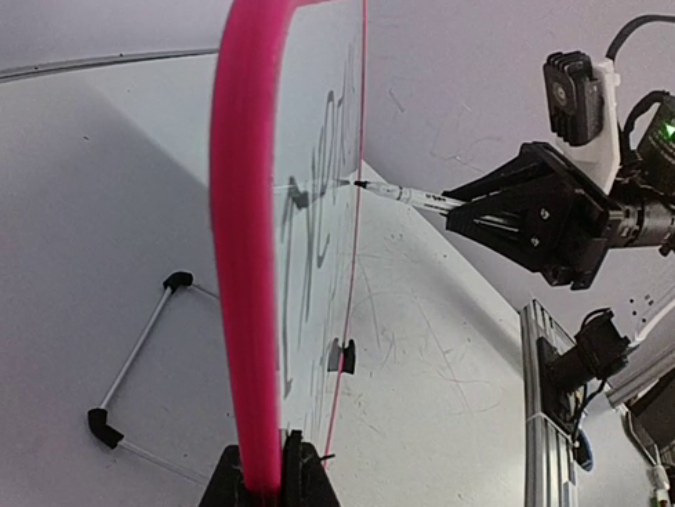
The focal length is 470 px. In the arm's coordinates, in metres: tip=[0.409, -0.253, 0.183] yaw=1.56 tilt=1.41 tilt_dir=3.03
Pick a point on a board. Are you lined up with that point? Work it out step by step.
Board: at (258, 181)
Where the gripper would land if it went straight down: below the picture
Offset right in the picture ≈ -0.041 m
Offset up in the picture ≈ -0.006 m, after correcting for the viewing angle (in raw pixels, the point is above the landing spot)
Picture right, in the arm's axes = (cos(yaw), sin(yaw)) = (cos(1.56), sin(1.56)) = (0.011, 1.000)
Picture up, in the arm's axes = (-sin(yaw), cos(yaw)) = (-1.000, 0.011)
Move = offset right · picture right + offset up · picture up = -0.041 · (0.011, 1.000) + (-0.006) · (-1.000, 0.011) = (0.006, -0.041) m
Goal = tip + move = (0.409, -0.253) + (0.006, -0.041) = (0.415, -0.294) m
Distance to move = √(0.006² + (-0.041)²) = 0.041 m
Lined up (within 0.02 m)? 0.041 ≥ 0.02, so no
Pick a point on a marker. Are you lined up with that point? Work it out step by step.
Marker: at (442, 205)
Where the gripper would land if it went straight down: below the picture
Offset right in the picture ≈ 0.117 m
Offset up in the picture ≈ 0.180 m
Picture right, in the arm's axes = (cos(yaw), sin(yaw)) = (cos(1.56), sin(1.56)) = (0.011, 1.000)
Picture up, in the arm's axes = (-sin(yaw), cos(yaw)) = (-1.000, 0.011)
Move = offset right · picture right + offset up · picture up = 0.117 · (0.011, 1.000) + 0.180 · (-1.000, 0.011) = (-0.179, 0.119) m
Goal = tip + move = (0.409, -0.253) + (-0.179, 0.119) = (0.230, -0.134) m
Distance to move = √((-0.179)² + 0.119²) = 0.215 m
Lined up (within 0.02 m)? 0.215 ≥ 0.02, so no
